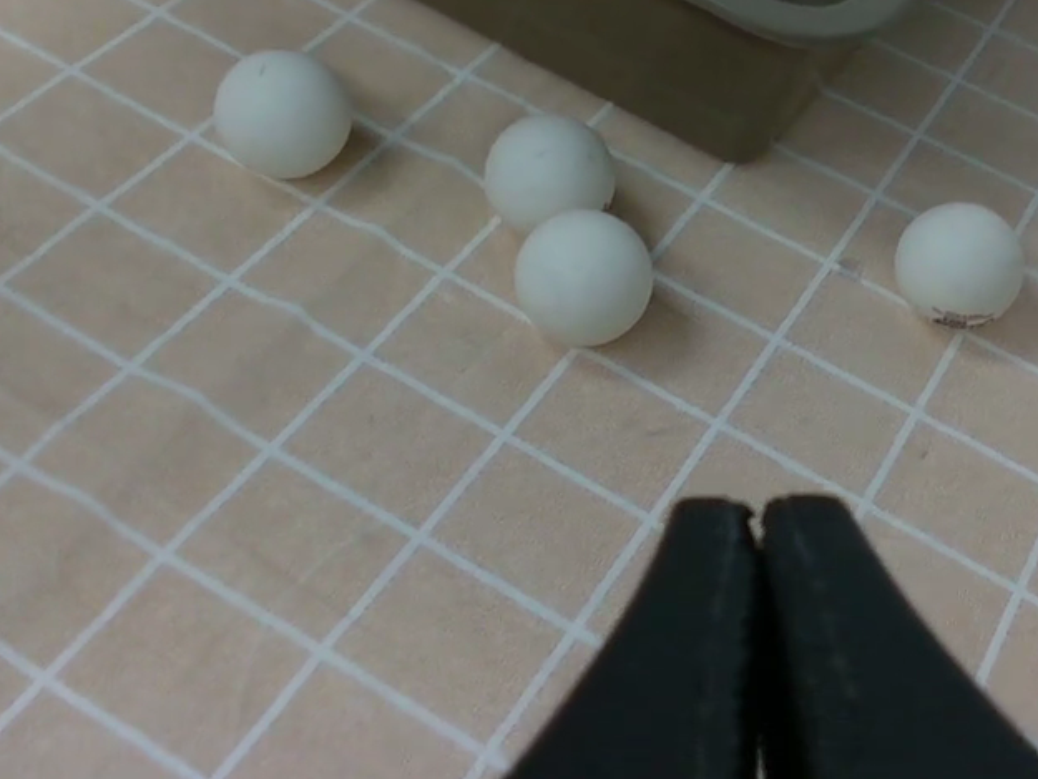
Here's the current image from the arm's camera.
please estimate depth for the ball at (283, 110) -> about 44.8cm
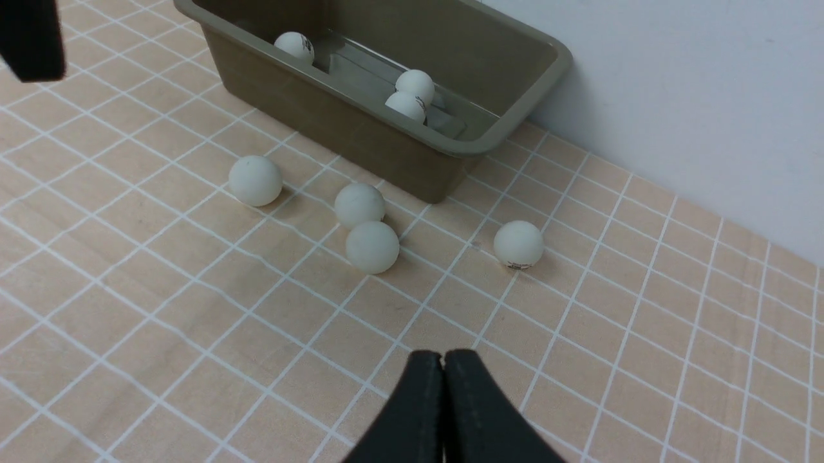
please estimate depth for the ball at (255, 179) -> about 44.4cm
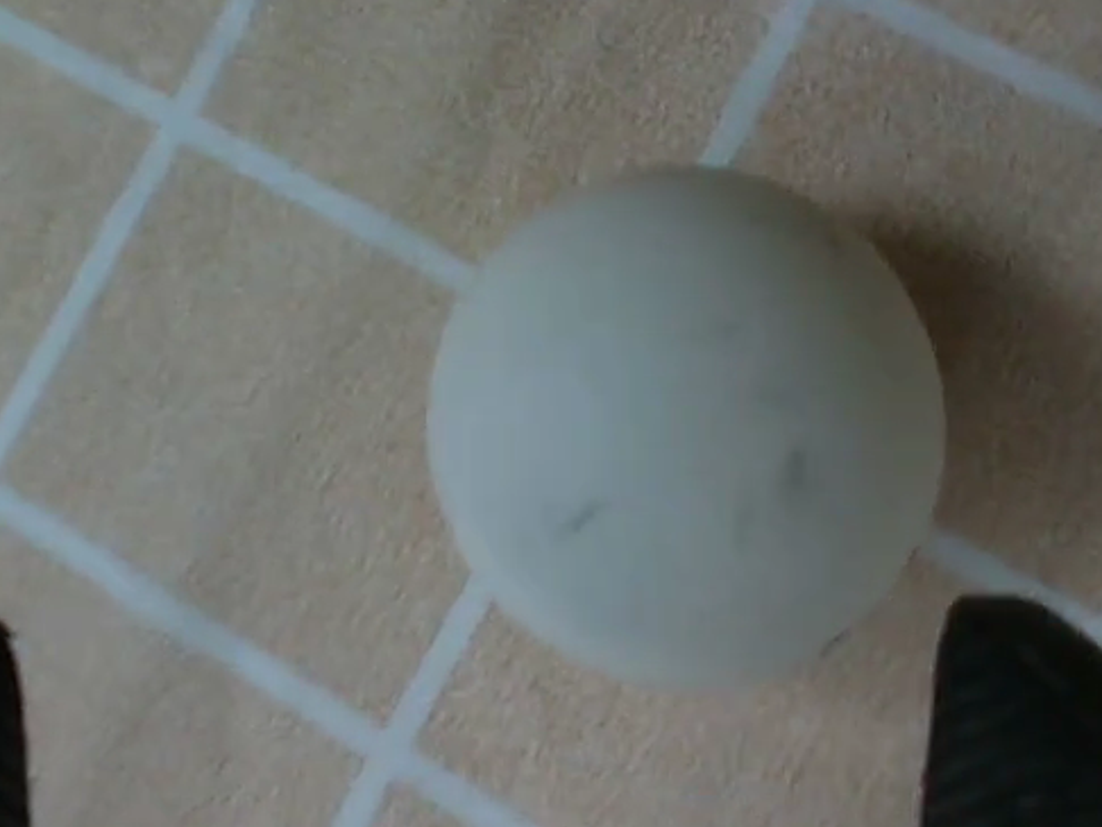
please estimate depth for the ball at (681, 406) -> about 14.5cm
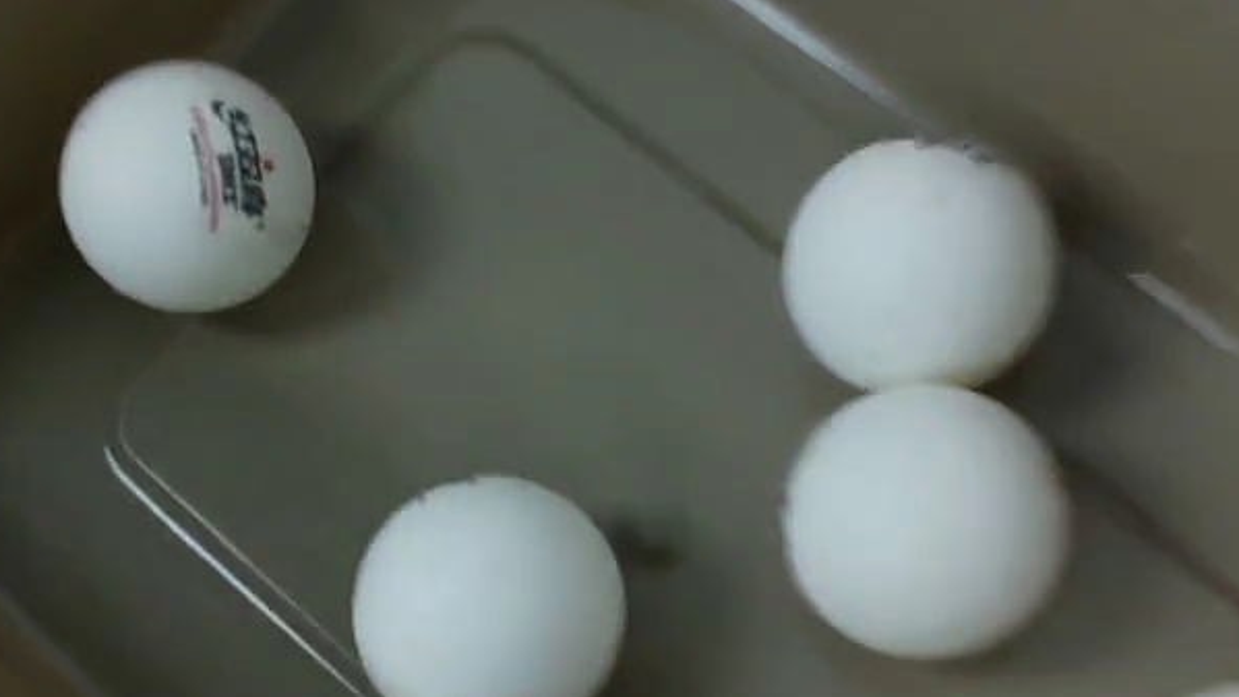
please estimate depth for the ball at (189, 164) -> about 28.8cm
